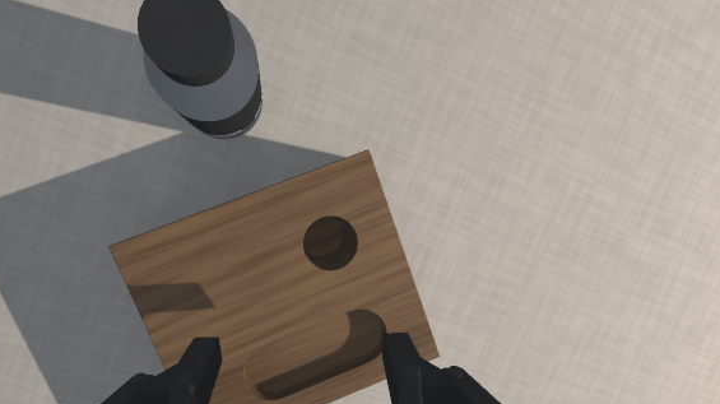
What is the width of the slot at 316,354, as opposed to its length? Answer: 3 cm
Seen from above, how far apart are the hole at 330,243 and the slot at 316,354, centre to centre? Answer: 6 cm
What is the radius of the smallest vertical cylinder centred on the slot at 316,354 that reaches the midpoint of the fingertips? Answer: 2 cm
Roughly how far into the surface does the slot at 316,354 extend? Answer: 1 cm
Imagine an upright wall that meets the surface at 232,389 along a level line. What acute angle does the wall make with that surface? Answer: 90°
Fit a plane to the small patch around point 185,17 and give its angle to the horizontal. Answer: 0°
